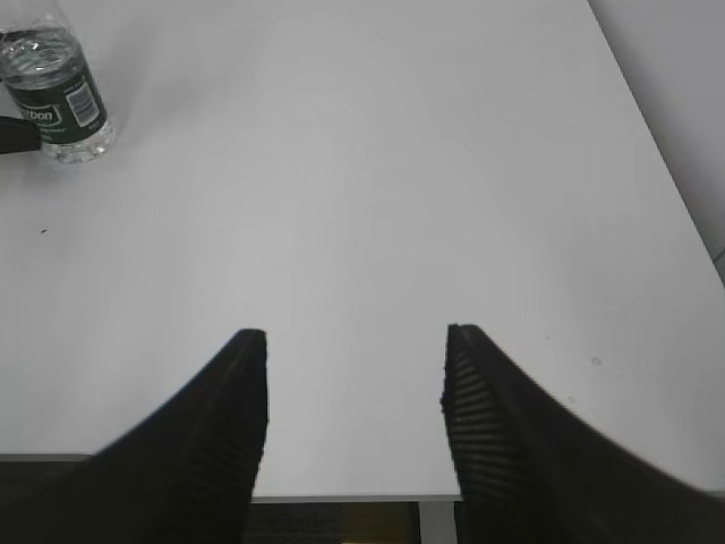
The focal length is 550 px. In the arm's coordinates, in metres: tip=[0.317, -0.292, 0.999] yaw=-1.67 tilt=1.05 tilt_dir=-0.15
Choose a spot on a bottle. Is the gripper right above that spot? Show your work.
Bottle: pixel (57, 98)
Spot straight below the gripper: below the image
Offset right in the image ~ -0.209 m
Offset up in the image ~ 0.303 m
Image right, in the arm's axes = (cos(yaw), sin(yaw)) = (cos(-1.67), sin(-1.67)) = (-0.099, -0.995)
Image up, in the arm's axes = (-sin(yaw), cos(yaw)) = (0.995, -0.099)
Move = offset right * image right + offset up * image up = -0.209 * (-0.099, -0.995) + 0.303 * (0.995, -0.099) = (0.322, 0.178) m
New position = tip + move = (0.317, -0.292) + (0.322, 0.178) = (0.639, -0.114) m
Distance to move = sqrt(0.322**2 + 0.178**2) = 0.368 m
Lined up (within 0.02 m)? 0.368 >= 0.02, so no
